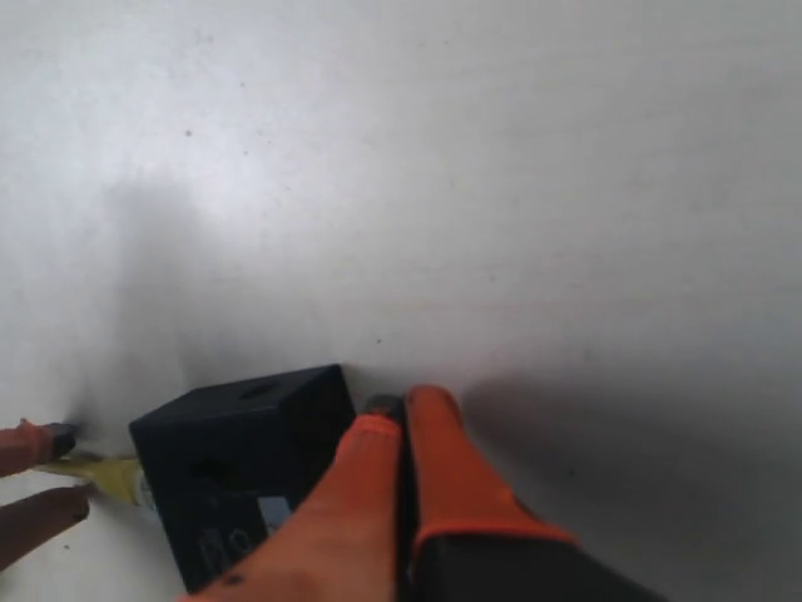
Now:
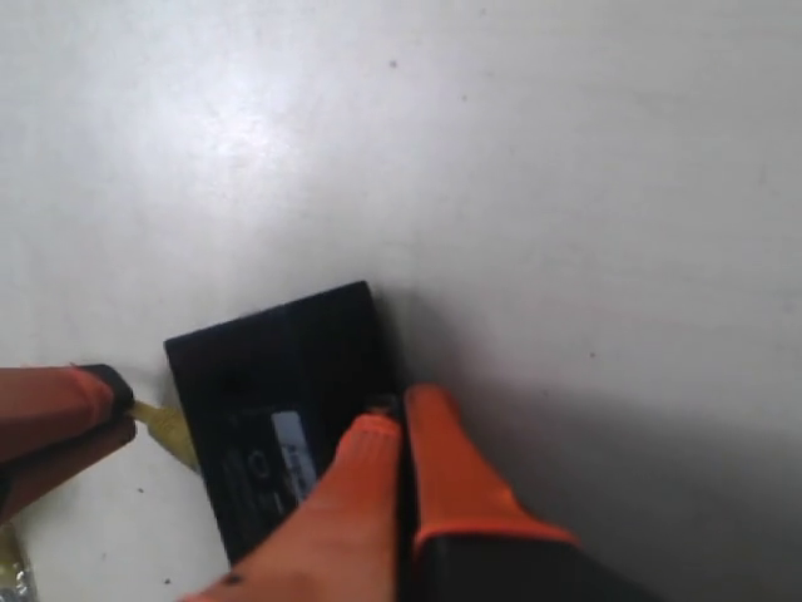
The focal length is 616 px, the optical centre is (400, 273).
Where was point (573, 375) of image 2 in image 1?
[364, 352]
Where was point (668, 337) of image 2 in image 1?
[417, 306]
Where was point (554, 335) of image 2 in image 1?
[344, 322]
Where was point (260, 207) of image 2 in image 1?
[106, 262]
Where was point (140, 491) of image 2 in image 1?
[67, 547]
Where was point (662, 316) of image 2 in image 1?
[409, 291]
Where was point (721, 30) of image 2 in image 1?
[391, 65]
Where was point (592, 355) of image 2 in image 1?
[372, 333]
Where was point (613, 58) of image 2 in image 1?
[329, 97]
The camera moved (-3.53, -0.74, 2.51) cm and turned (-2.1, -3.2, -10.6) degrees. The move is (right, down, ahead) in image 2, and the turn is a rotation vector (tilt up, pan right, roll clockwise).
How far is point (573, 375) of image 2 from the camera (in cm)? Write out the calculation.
Match in image 1: (364, 352)
Lens distortion: small
Corrected for the turn = (364, 352) rotated by (2.1, 3.2, 10.6) degrees = (387, 324)
Parallax in x = 387 − 573 = -186 px
Pixels from centre = 387 − 400 = -13 px
Depth = (focal length × move right − pixels from centre × move ahead) / parallax = (616 × (-3.53) − (-13) × 2.51) / (-186) = (-2174.48 − (-32.63)) / (-186) = -2141.85 / (-186) = 11.5 cm
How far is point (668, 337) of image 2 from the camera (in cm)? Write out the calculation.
Match in image 1: (417, 306)
Lens distortion: small
Corrected for the turn = (417, 306) rotated by (2.1, 3.2, 10.6) degrees = (447, 289)
Parallax in x = 447 − 668 = -221 px
Pixels from centre = 447 − 400 = 47 px
Depth = (focal length × move right − pixels from centre × move ahead) / parallax = (616 × (-3.53) − 47 × 2.51) / (-221) = (-2174.48 − 117.97) / (-221) = -2292.45 / (-221) = 10.4 cm
